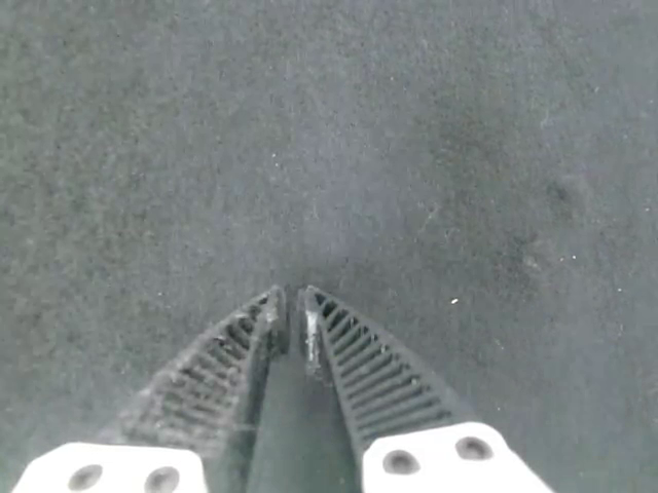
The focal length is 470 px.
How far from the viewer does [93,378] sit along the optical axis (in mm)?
130

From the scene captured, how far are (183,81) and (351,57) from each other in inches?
2.35

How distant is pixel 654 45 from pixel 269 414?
22.1 centimetres

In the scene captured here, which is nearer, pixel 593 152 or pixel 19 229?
pixel 19 229

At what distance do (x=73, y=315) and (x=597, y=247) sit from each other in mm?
183

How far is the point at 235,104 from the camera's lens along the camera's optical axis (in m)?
0.16

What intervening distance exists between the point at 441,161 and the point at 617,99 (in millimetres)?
87

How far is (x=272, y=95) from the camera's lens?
0.523 feet

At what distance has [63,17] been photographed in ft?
0.49

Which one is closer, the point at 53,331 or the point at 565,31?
the point at 53,331

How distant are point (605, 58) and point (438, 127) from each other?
8.6cm

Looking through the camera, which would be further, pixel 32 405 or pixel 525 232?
pixel 525 232

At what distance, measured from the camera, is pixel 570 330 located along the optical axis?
0.17m

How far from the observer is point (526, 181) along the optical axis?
0.18 metres

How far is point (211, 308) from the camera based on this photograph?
0.459 ft

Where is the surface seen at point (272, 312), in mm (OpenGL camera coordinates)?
(-13, -19, -123)

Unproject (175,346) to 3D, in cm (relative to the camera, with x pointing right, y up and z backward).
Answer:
(-4.3, -3.1, -13.6)

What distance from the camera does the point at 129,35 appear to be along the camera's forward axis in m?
0.15

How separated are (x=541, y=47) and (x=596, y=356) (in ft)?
0.40

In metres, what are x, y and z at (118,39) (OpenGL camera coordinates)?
(-0.066, 0.064, -0.151)

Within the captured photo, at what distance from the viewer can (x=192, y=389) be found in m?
0.10
